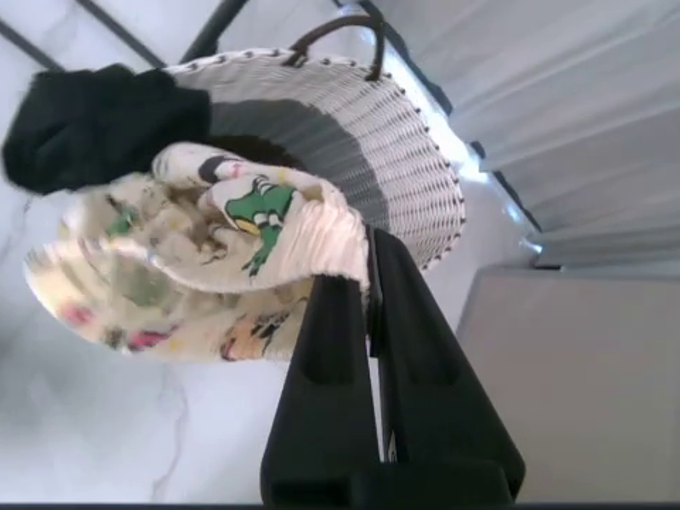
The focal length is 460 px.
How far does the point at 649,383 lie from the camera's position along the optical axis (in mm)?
984

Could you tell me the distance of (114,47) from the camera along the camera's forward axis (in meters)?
0.86

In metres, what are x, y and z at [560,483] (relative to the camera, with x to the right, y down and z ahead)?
(0.473, 0.492, 0.993)

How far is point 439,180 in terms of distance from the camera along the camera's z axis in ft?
2.48

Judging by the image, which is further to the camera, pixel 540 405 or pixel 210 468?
pixel 540 405

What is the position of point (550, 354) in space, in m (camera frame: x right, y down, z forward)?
(0.525, 0.250, 1.161)

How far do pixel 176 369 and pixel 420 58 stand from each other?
1.04 meters

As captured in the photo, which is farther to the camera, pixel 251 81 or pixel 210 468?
pixel 210 468

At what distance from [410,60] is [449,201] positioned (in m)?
0.73

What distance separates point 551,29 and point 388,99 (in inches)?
26.02

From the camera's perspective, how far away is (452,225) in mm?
746

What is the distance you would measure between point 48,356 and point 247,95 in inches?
21.71

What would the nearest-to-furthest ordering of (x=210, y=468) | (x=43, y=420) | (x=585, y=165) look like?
(x=43, y=420) < (x=210, y=468) < (x=585, y=165)

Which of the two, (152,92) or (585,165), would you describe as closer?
(152,92)

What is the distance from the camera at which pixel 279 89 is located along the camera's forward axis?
0.66m

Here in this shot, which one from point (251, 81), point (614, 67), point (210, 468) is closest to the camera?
point (251, 81)

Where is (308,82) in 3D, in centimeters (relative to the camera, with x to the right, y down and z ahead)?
(-4.5, -24.1, 63.9)

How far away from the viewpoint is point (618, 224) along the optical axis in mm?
1441

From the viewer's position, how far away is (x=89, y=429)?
0.78 metres

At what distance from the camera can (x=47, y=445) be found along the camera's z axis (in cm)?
74.3

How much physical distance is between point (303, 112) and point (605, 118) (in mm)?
845

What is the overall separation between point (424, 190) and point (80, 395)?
2.281 feet

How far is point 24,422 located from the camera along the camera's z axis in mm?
727
